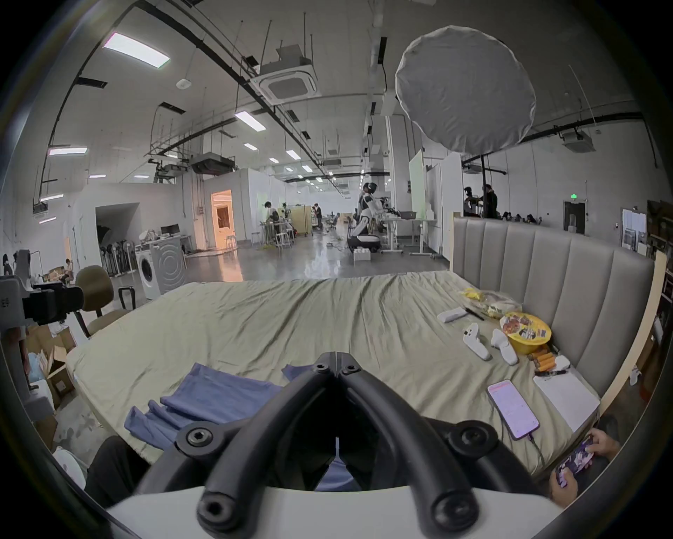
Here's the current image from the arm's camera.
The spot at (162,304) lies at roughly 0.9 meters from the camera.
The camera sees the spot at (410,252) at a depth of 4.0 meters.
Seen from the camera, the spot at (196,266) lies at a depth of 4.4 meters.
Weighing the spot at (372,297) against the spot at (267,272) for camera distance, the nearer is the spot at (372,297).
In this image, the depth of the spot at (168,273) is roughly 2.1 meters.
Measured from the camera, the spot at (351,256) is 4.1 meters away.
